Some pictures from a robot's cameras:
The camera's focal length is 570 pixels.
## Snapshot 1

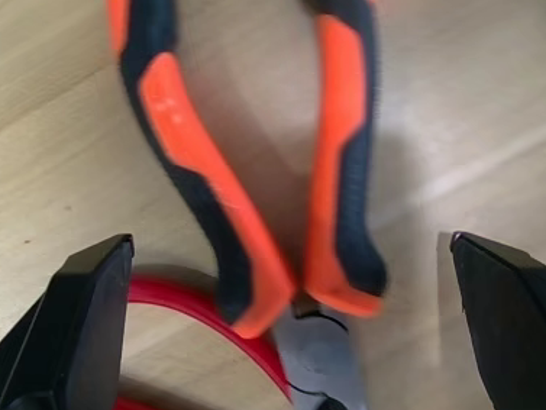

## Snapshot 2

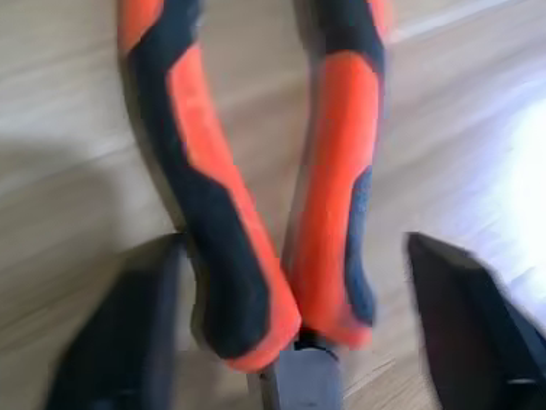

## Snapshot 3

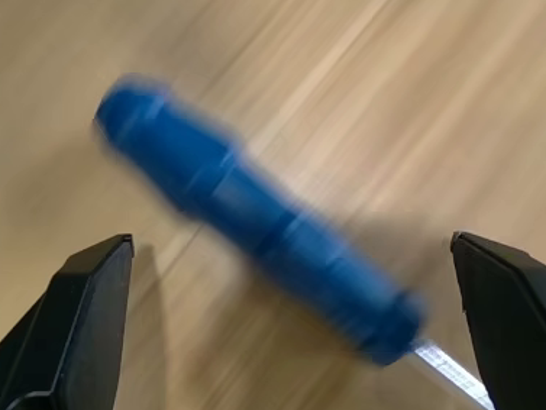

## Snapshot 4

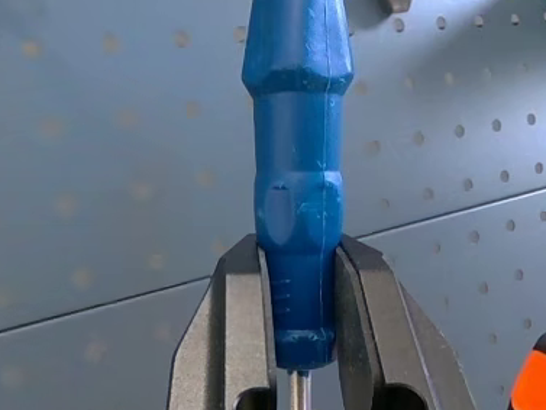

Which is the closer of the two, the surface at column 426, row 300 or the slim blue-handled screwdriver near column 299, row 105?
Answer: Going with the slim blue-handled screwdriver near column 299, row 105.
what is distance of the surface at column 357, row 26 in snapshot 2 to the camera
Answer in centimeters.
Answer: Roughly 14.9 cm.
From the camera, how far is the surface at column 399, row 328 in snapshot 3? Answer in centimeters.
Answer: Maybe 12.7 cm.
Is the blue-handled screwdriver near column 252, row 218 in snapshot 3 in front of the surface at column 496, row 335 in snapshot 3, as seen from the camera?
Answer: Nope
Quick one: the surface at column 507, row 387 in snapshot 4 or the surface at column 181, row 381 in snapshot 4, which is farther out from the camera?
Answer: I think the surface at column 507, row 387 in snapshot 4.
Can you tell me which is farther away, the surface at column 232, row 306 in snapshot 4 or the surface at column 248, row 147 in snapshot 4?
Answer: The surface at column 248, row 147 in snapshot 4 is the farther one.
